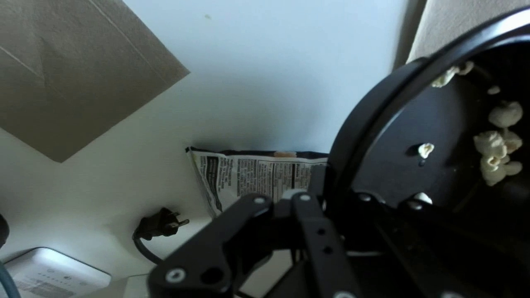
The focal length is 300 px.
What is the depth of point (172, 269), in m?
0.087
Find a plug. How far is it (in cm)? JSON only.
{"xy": [160, 224], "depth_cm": 34.2}
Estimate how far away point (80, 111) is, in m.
0.243
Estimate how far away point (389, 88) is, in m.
0.126
